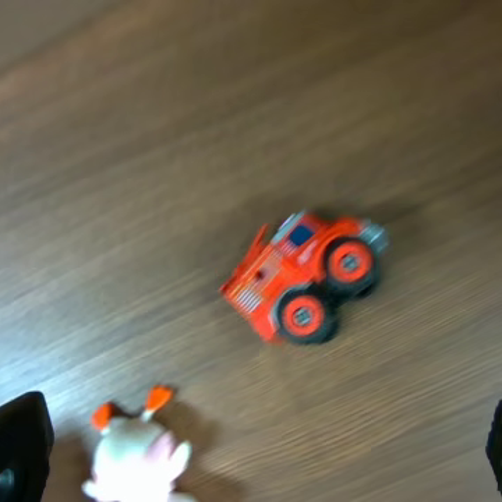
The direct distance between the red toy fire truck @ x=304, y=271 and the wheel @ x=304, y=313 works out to 1.0 in.
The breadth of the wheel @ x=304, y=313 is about 1.5 in.
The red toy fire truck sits 11.3 in from the camera.
